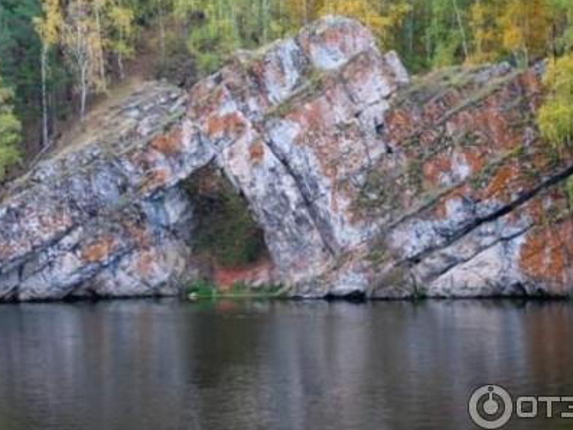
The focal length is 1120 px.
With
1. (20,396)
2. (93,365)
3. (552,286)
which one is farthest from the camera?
(552,286)

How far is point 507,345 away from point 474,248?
25.2 meters

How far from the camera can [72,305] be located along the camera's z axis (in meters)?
76.7

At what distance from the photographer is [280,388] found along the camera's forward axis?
37809 millimetres

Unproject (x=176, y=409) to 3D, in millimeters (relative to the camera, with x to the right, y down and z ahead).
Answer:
(-3380, 5983, 34552)

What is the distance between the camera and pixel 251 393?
37.0 metres

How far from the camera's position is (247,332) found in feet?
180

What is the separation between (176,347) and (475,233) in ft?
89.0

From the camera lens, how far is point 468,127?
73.4 meters

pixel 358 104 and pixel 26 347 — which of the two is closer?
pixel 26 347

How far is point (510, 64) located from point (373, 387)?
158 ft

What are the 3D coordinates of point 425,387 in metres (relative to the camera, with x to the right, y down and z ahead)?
(4.48, 5.58, 36.52)

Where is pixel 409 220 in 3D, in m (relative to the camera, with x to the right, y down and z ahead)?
(7.94, 0.33, 72.98)

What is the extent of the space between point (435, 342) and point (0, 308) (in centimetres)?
3764

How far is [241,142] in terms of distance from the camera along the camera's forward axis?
79.0 metres

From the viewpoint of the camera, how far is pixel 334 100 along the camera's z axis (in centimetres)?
7777

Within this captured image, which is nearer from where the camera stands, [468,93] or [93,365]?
[93,365]

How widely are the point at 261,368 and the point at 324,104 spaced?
37973mm

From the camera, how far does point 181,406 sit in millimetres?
34992

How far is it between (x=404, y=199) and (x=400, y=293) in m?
6.36

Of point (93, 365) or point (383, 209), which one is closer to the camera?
point (93, 365)

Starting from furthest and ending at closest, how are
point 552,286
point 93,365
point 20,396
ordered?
point 552,286
point 93,365
point 20,396

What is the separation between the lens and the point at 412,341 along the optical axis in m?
48.4
